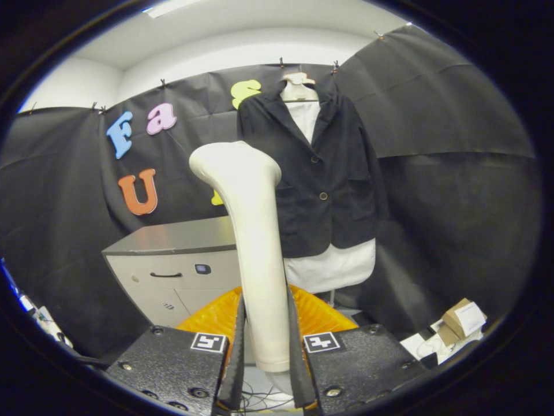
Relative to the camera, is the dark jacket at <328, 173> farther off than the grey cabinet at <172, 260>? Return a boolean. true
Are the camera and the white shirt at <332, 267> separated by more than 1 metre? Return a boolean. false
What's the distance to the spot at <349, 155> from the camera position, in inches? 21.0 inches
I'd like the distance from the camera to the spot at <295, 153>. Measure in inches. 20.4 inches
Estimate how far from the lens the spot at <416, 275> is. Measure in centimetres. 71.0 centimetres
